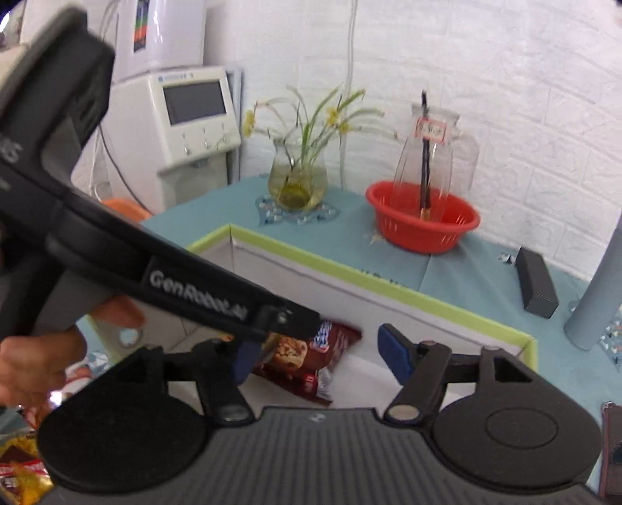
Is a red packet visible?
yes

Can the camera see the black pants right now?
no

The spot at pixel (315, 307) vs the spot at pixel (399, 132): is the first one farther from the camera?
no

